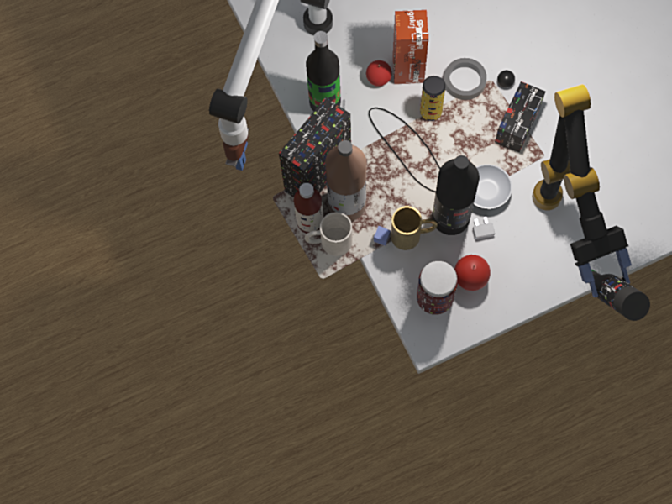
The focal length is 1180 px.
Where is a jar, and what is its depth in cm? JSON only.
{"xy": [437, 287], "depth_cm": 251.3}
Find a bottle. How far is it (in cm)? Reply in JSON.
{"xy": [308, 208], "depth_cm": 257.5}
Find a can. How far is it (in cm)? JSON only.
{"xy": [433, 97], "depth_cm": 268.4}
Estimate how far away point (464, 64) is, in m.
2.831
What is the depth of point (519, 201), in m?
2.726
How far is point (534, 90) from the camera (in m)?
2.738
